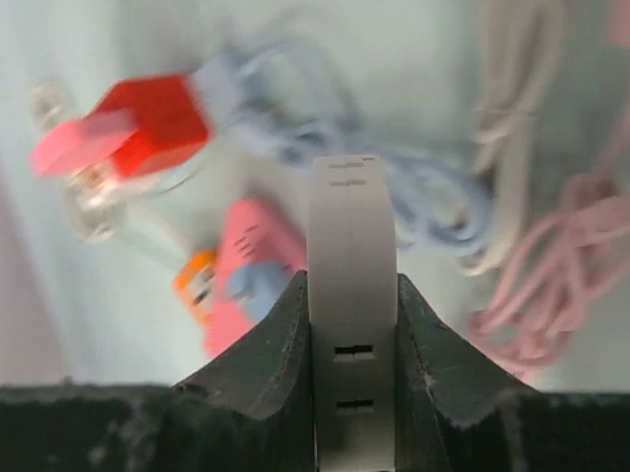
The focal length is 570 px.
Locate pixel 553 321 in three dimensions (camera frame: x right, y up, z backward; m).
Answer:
(0.138, -0.049, -0.320)

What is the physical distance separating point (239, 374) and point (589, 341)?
0.319 meters

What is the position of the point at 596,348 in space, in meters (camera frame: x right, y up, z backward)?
(0.174, -0.069, -0.341)

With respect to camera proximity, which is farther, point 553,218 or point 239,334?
point 239,334

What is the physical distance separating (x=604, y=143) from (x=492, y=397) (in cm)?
27.6

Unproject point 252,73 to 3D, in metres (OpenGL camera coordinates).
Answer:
(-0.048, 0.126, -0.444)

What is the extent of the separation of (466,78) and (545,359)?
0.577 ft

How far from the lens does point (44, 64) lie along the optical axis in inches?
25.31

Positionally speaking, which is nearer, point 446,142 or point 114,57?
point 446,142

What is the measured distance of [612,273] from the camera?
0.959 ft

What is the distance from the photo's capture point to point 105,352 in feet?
2.494

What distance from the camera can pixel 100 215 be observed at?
0.611 metres

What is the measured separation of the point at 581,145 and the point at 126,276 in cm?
52.2

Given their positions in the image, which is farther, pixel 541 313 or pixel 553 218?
pixel 541 313

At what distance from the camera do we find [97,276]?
2.339 feet

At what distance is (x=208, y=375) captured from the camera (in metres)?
0.084

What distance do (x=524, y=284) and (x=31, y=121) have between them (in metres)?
0.617

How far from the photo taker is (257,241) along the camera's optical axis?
1.491ft

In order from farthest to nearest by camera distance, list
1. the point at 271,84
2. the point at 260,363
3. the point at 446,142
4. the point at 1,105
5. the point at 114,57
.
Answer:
the point at 1,105, the point at 114,57, the point at 271,84, the point at 446,142, the point at 260,363

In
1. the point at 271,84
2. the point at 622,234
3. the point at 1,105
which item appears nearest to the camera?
the point at 622,234

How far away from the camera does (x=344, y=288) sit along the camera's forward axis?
0.111 metres

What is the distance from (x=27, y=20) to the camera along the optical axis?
2.090ft

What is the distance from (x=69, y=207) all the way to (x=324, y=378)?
22.74 inches
